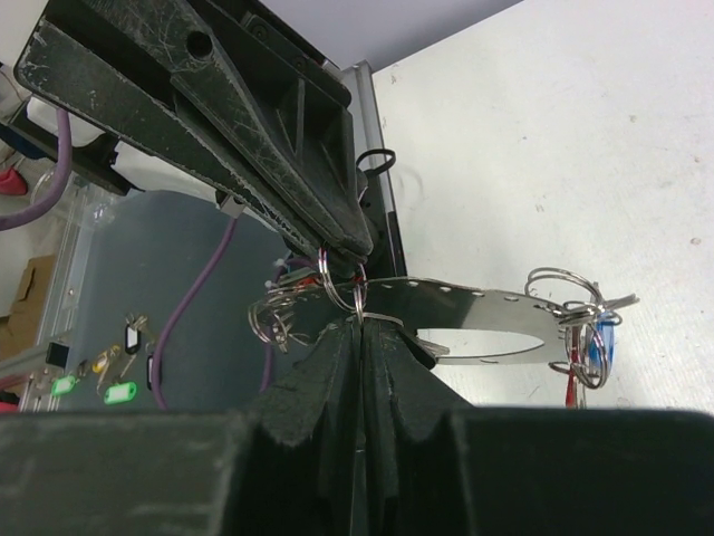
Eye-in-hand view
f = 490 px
- Say whether the surface at (505, 379) is located less than 97cm from the camera that shot this. Return JSON.
- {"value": true}
- Say whether the surface at (695, 280) is located less than 20cm from the camera that shot this. Return JSON.
- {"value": false}
- Say whether the surface at (412, 175) is located less than 100cm from the camera that shot this. Return JSON.
- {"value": true}
- Say whether the surface at (489, 82) is located less than 40cm from the camera that shot this. Return JSON.
- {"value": false}
